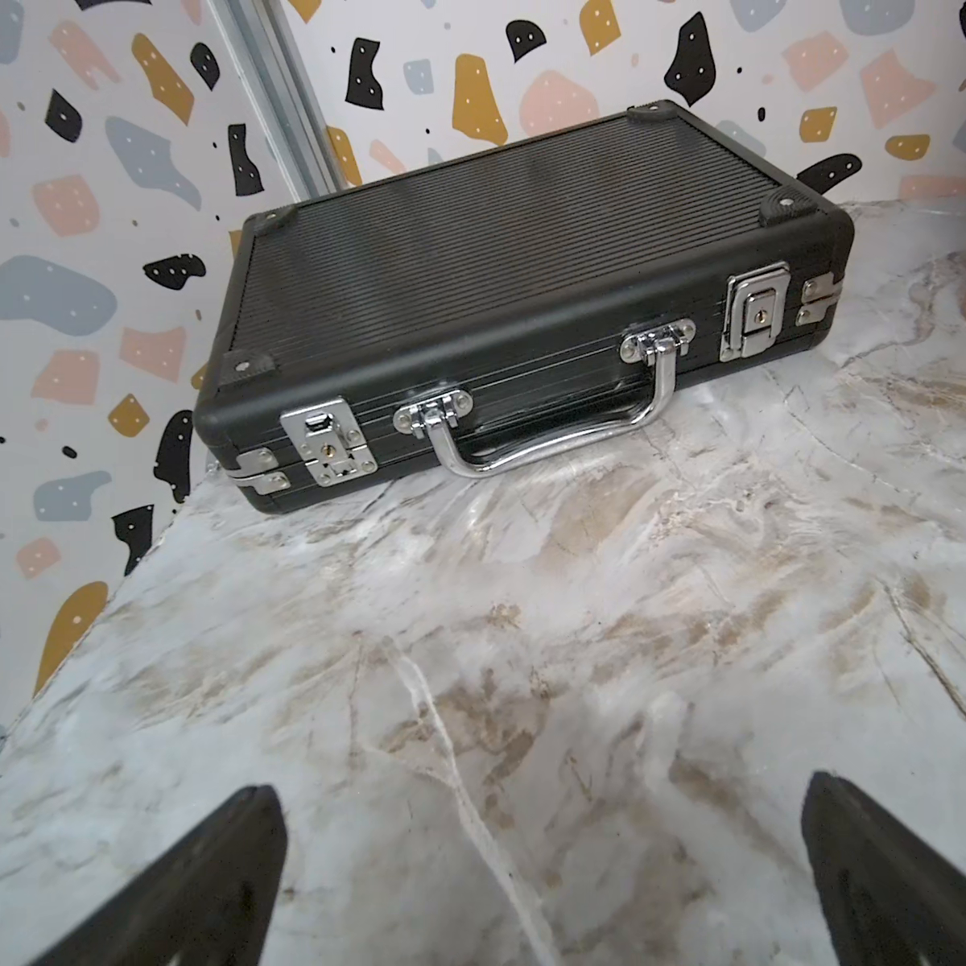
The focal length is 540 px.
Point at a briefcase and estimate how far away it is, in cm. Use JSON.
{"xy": [476, 313], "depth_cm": 23.2}
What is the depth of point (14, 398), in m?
0.264
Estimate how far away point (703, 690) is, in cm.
18.3
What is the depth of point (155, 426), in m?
0.333
